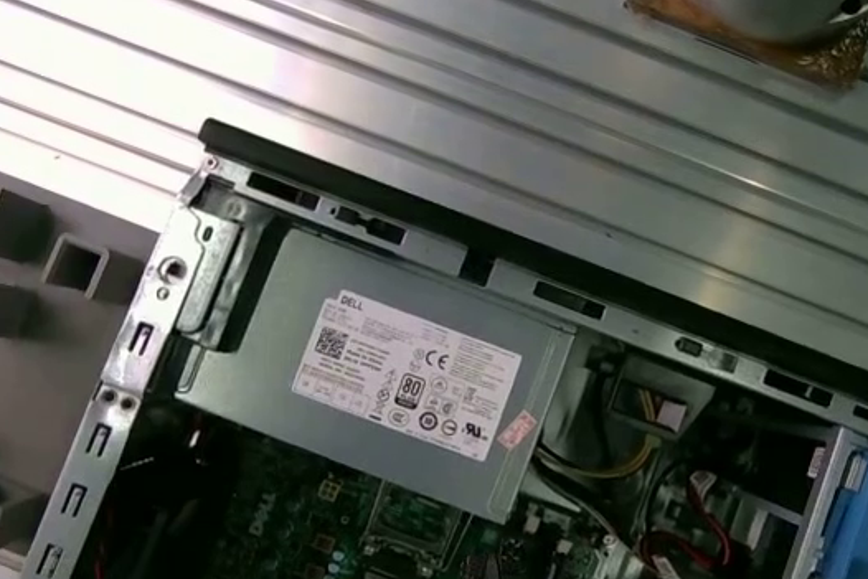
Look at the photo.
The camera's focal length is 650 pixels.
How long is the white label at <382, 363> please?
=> Around 7.8 centimetres long.
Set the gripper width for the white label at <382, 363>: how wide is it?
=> Close to 4.2 centimetres.
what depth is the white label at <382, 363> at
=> Maybe 24.7 centimetres.
